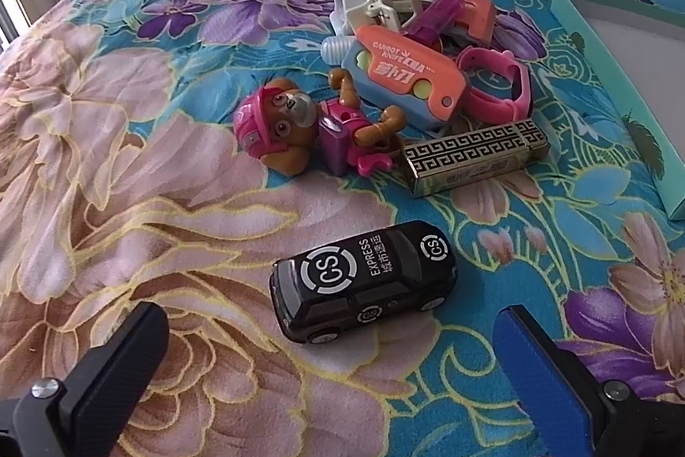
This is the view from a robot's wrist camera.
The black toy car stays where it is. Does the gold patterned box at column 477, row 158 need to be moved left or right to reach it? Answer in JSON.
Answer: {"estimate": "left"}
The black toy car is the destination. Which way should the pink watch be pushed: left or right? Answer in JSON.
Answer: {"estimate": "left"}
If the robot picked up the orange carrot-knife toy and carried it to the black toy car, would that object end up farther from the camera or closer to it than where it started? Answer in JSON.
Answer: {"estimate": "closer"}
